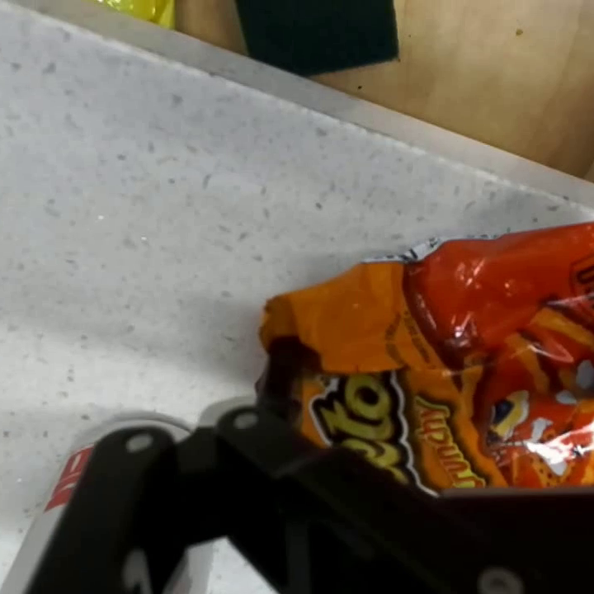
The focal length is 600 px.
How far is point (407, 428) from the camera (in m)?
0.16
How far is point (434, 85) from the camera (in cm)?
30.5
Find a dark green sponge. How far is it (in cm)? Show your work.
Pixel: (309, 35)
Edge pixels: (245, 37), (397, 37)
Size in pixels = 397 - 245 = 152 px
True size ≈ 6.9 cm
Distance from the camera = focal length · true size / size in pixels = 600 · 6.9 / 152 = 27.2 cm
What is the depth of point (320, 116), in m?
0.16
